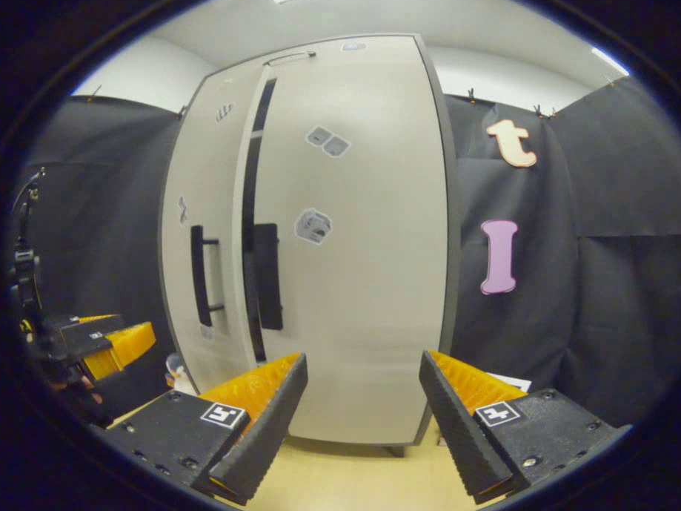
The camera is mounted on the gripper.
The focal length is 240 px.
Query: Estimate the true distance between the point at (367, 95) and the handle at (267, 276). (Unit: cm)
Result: About 30.5 centimetres.
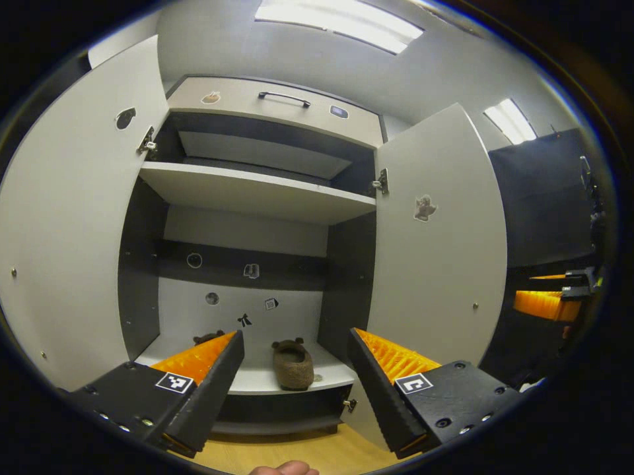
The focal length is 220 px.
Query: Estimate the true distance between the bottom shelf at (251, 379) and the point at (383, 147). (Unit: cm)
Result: About 66.1 centimetres.
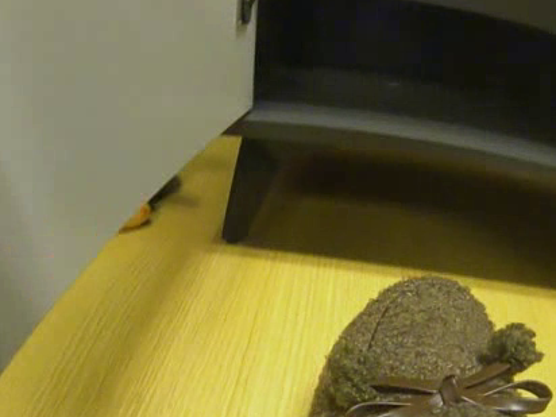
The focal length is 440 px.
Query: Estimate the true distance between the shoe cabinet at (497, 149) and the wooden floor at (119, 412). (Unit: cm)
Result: About 28.4 centimetres.
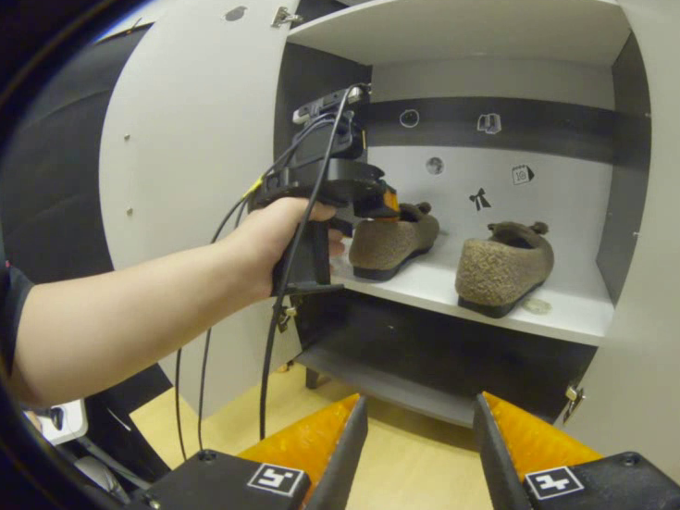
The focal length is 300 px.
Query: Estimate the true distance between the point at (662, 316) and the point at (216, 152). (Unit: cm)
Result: About 50.3 centimetres.
